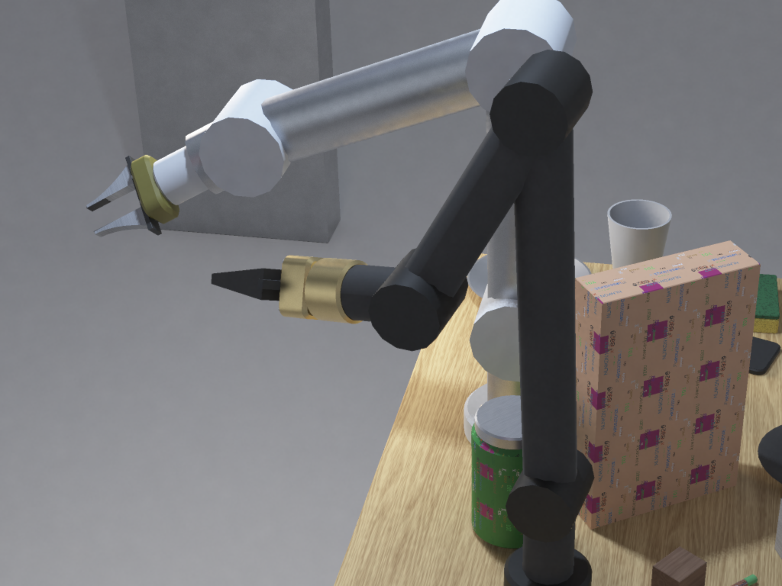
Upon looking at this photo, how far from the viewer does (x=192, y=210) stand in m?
4.117

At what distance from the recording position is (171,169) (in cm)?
173.8

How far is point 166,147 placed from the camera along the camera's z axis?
4.033 m

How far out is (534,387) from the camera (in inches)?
55.51

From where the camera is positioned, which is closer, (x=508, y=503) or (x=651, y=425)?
(x=508, y=503)

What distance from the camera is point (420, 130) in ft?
15.349

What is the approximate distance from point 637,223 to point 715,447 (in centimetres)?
51.0

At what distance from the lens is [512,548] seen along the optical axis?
5.315 feet

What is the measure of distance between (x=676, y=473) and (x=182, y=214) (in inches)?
104.39

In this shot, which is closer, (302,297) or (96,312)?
(302,297)

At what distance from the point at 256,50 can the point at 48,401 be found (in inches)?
40.34

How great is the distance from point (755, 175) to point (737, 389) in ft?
9.307

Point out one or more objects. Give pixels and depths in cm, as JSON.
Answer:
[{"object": "cup", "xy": [638, 231], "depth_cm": 201.8}]

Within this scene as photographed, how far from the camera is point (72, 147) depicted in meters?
4.641

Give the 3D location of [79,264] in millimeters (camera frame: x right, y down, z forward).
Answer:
(-820, -75, 4022)

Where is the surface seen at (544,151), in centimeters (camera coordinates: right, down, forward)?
(12.8, -11.8, 127.1)

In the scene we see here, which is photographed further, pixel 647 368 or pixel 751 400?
pixel 751 400

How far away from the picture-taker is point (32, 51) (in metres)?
5.325
